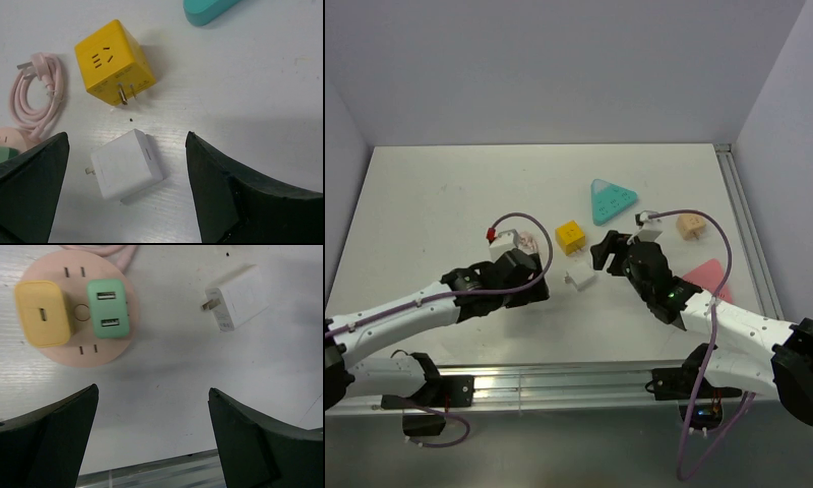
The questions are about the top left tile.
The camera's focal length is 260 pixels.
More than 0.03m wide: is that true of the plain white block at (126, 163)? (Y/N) Y.
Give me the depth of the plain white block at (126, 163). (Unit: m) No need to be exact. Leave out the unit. 0.25
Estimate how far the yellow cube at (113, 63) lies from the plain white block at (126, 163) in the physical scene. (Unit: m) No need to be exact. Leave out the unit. 0.10
